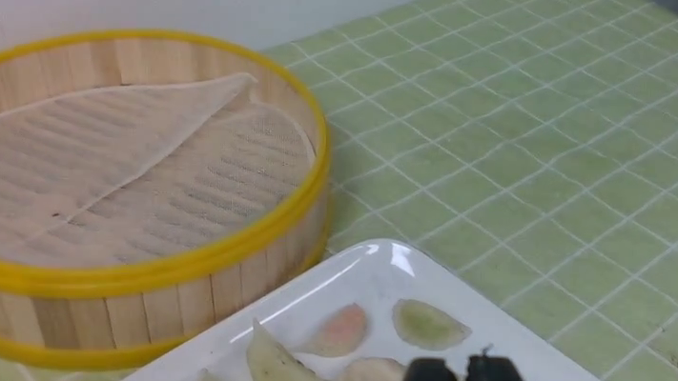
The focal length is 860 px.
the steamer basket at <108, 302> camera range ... 47.4 cm
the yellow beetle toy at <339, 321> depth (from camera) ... no yellow beetle toy in this image
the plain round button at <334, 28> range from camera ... plain round button not visible
